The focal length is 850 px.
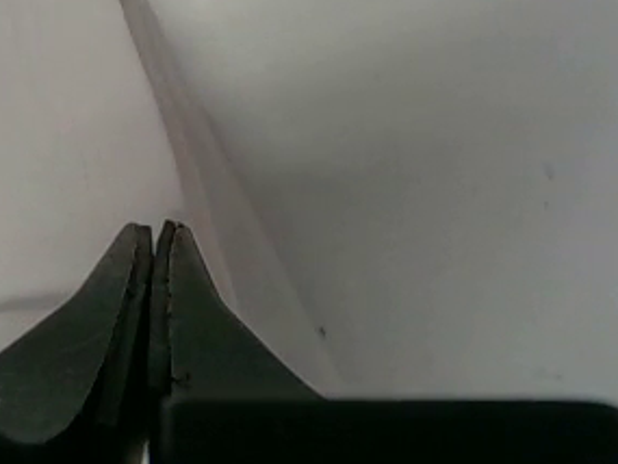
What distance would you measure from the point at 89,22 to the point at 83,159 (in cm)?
3.6

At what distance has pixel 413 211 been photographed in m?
0.236

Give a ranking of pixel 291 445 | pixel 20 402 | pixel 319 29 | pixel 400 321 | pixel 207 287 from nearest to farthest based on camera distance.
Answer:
pixel 291 445 → pixel 20 402 → pixel 207 287 → pixel 319 29 → pixel 400 321

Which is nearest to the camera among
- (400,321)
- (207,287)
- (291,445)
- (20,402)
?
(291,445)

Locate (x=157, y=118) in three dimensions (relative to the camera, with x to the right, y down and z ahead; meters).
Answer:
(-0.040, -0.030, 0.220)

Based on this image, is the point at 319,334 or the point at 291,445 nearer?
the point at 291,445

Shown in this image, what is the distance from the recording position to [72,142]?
0.717ft

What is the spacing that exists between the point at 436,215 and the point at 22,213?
0.112 metres

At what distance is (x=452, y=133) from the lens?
0.761 ft

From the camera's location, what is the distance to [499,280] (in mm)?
245

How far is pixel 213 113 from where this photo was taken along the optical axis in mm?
222

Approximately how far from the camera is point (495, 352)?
251 mm

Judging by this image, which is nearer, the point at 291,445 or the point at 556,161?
the point at 291,445

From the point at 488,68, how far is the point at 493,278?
0.058 m

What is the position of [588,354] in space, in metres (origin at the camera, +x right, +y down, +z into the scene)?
(0.078, 0.034, 0.255)

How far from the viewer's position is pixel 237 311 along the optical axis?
0.779 ft

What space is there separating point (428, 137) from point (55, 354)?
0.523 ft

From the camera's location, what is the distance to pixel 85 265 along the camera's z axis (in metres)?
0.228

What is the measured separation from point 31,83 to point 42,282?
55mm

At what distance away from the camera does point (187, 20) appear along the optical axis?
21.4 cm

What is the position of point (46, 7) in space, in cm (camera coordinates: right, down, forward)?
(-6.7, -5.7, 20.8)

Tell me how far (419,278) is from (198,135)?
0.073 metres

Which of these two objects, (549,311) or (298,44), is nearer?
(298,44)
